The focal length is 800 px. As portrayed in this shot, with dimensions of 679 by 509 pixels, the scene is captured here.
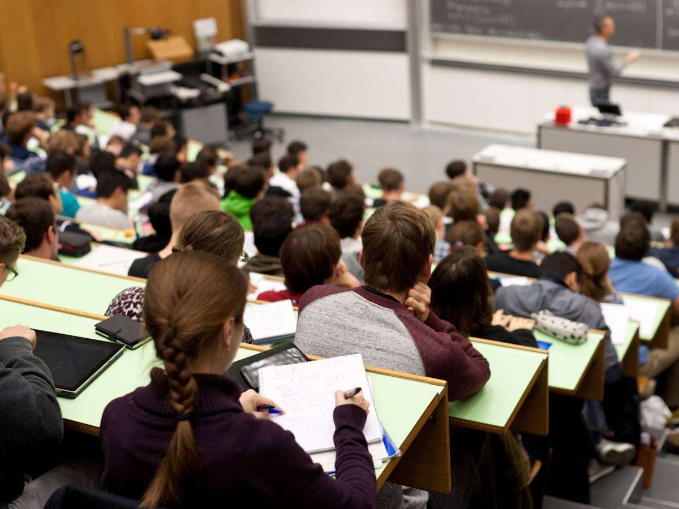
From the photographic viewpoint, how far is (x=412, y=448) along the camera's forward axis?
6.47 feet

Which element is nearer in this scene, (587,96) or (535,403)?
(535,403)

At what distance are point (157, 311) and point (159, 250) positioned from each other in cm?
243

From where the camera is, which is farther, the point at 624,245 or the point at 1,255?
the point at 624,245

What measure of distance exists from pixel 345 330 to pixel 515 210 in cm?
390

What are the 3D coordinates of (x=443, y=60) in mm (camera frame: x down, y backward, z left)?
(-2264, -9269, -1213)

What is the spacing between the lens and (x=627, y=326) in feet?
10.6

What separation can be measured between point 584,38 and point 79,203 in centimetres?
560

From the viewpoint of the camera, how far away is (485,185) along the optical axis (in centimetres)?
652

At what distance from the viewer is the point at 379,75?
987 cm

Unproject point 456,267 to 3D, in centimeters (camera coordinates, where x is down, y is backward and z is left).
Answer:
(4, -250, -37)

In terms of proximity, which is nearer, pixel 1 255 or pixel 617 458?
pixel 1 255

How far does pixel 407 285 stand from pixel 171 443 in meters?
0.86

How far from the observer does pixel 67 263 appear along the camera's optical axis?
10.5 ft

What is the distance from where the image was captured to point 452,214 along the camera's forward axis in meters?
4.85

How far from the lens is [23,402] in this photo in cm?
162

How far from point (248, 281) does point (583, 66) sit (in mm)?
7651

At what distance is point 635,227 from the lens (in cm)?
408

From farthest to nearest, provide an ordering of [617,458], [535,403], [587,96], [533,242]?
[587,96]
[533,242]
[617,458]
[535,403]

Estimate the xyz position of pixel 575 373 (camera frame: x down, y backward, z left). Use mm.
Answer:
(392, -2602, -778)

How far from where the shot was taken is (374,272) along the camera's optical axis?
2067 mm

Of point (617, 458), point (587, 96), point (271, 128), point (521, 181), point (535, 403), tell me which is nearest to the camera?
point (535, 403)

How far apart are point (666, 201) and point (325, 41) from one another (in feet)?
16.4
